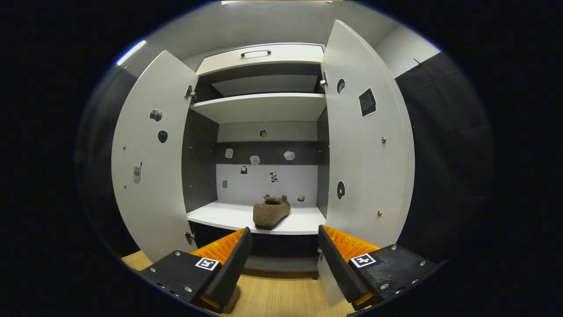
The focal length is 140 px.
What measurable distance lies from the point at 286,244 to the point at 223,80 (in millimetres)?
935

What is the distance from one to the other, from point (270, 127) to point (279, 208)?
17.51 inches

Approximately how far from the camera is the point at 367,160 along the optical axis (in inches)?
7.31

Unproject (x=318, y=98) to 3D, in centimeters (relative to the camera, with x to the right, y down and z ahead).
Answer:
(12.7, -25.3, 43.8)

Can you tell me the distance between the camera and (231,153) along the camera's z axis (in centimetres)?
68.8

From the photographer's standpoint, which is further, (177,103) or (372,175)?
(177,103)

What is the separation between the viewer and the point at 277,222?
465 millimetres

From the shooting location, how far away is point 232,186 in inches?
27.02

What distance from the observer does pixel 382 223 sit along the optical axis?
5.00 inches

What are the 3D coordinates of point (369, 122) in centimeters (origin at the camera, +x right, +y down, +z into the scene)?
(13.0, -6.8, 17.3)

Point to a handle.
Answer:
(256, 53)

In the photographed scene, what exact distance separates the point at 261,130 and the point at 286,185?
0.328 meters

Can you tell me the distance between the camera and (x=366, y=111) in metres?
0.178

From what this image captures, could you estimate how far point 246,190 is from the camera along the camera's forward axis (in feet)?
2.240

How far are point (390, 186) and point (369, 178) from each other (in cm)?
5.3

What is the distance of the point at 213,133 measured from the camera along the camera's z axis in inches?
25.60

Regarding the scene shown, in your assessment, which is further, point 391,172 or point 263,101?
point 263,101

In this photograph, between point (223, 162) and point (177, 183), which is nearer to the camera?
point (177, 183)
